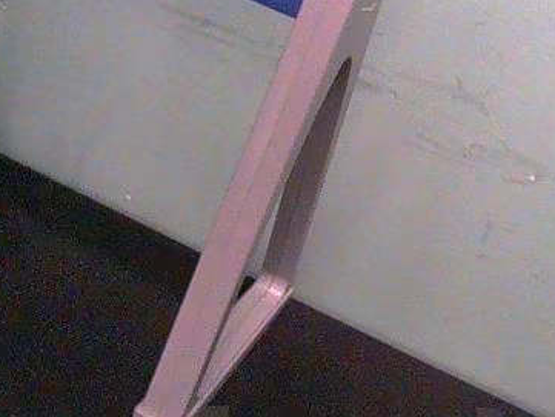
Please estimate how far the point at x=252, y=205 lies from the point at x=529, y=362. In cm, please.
The distance of the point at x=252, y=205 from the point at x=529, y=362 is about 25.2 centimeters.

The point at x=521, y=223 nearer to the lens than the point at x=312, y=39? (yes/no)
no

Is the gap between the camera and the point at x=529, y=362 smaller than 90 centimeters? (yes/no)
yes

